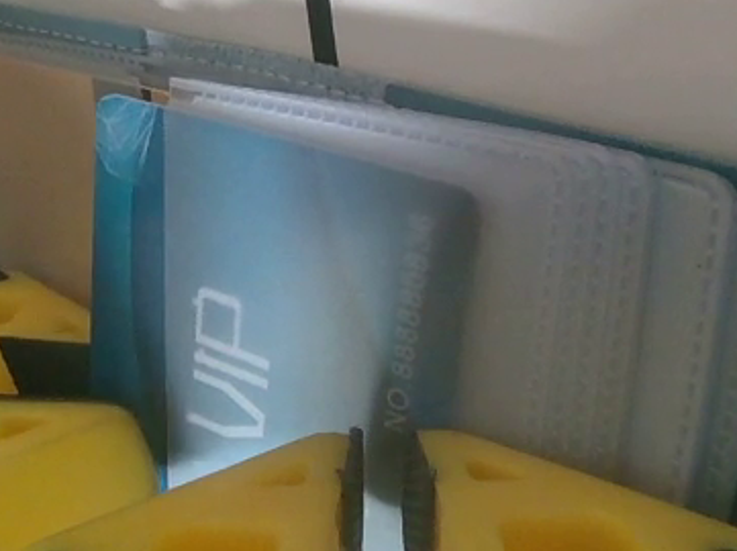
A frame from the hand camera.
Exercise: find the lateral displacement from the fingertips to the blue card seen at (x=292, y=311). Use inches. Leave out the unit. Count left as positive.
0.5
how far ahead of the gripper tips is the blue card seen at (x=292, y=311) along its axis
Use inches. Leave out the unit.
0.4
